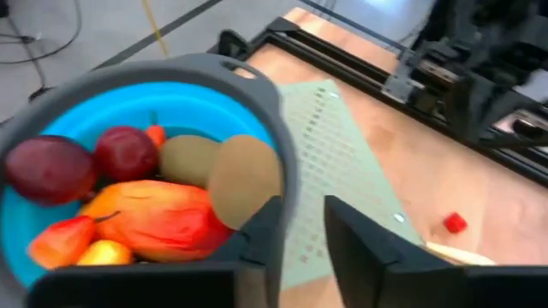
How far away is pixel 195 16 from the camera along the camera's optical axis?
2108 mm

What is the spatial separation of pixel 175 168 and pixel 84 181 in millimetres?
60

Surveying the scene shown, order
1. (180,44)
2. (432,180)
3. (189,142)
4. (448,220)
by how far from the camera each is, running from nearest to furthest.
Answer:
1. (189,142)
2. (448,220)
3. (432,180)
4. (180,44)

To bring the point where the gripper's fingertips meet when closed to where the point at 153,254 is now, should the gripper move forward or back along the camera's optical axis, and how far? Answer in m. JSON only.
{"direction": "forward", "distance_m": 0.070}

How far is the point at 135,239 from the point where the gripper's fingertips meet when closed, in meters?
0.13

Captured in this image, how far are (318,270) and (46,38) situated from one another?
2.31m

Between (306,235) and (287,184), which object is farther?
(306,235)

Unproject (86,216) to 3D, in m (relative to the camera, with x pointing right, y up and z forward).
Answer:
(-0.123, -0.038, 0.177)

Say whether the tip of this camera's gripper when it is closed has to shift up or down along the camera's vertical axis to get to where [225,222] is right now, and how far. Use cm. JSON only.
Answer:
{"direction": "down", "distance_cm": 2.5}

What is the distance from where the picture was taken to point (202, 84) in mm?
243

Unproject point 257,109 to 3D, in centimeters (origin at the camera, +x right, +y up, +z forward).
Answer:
(-1.6, 3.9, 22.9)

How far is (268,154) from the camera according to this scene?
0.19 metres

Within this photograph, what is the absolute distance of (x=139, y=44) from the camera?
186.9 centimetres

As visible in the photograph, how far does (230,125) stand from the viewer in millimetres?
249

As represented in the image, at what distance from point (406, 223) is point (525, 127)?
0.23 m

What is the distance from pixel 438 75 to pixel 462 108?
0.184 ft

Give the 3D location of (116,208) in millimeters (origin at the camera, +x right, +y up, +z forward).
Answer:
(-108, -35, 186)

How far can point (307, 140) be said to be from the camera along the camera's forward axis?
0.31 metres

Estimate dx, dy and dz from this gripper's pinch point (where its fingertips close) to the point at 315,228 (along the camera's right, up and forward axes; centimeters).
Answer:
(2.7, -4.7, 14.9)

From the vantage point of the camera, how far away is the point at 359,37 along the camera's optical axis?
705mm

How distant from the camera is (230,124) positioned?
9.81 inches

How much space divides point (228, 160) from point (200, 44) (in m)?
1.99

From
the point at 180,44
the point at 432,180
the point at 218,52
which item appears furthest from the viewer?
the point at 180,44

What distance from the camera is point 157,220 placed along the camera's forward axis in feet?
0.61

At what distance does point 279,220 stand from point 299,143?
227 millimetres

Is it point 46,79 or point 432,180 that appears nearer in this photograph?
point 432,180

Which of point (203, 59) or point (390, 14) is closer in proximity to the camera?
point (203, 59)
